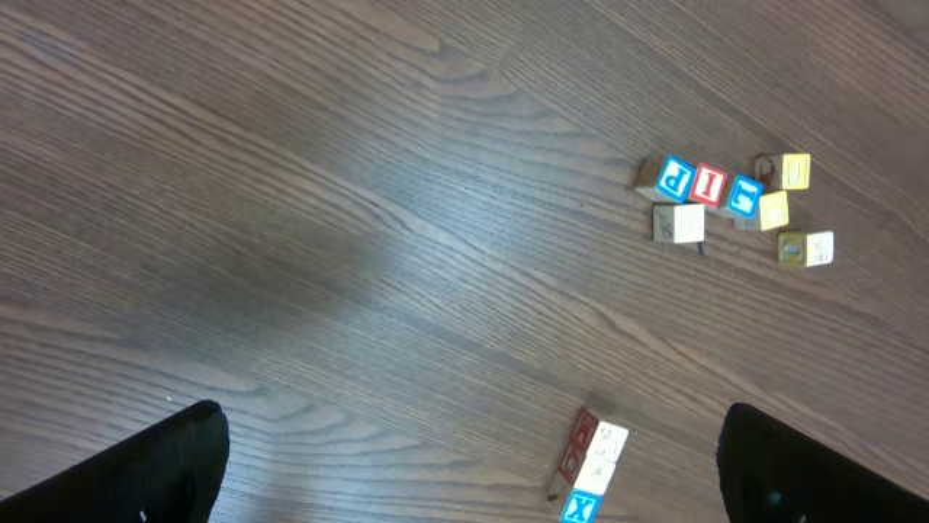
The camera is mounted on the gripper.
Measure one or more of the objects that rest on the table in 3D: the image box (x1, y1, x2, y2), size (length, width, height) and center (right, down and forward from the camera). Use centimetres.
1. wooden letter block: [634, 155, 695, 203], [3.4, 3.2, 3.1], [16.4, -6.7, 39.0] cm
2. wooden letter block: [653, 203, 705, 244], [3.1, 3.0, 3.0], [17.8, -3.3, 39.9] cm
3. wooden letter block: [570, 408, 629, 463], [3.4, 3.2, 3.1], [11.3, 14.7, 40.1] cm
4. wooden letter block: [559, 445, 615, 495], [3.3, 3.0, 3.1], [10.3, 17.5, 40.2] cm
5. wooden letter block: [734, 190, 790, 231], [3.3, 3.0, 3.1], [26.2, -4.5, 41.9] cm
6. wooden letter block: [755, 153, 811, 190], [3.3, 2.9, 3.2], [28.3, -8.1, 42.1] cm

